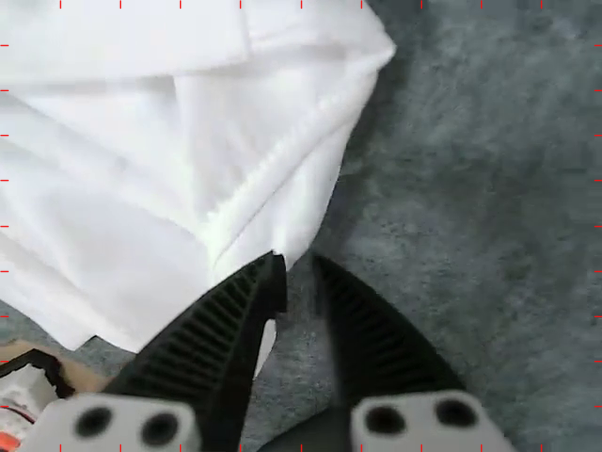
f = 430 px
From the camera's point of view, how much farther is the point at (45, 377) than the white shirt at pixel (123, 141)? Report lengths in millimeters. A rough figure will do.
90
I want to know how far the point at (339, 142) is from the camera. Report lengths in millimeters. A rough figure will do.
130
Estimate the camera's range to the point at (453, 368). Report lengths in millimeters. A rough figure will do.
201
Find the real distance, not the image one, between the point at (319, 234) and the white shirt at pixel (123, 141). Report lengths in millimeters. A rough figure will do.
80
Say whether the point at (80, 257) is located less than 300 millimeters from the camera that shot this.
Yep.
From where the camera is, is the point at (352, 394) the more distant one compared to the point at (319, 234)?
Nope.
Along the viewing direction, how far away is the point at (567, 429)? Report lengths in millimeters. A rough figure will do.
212
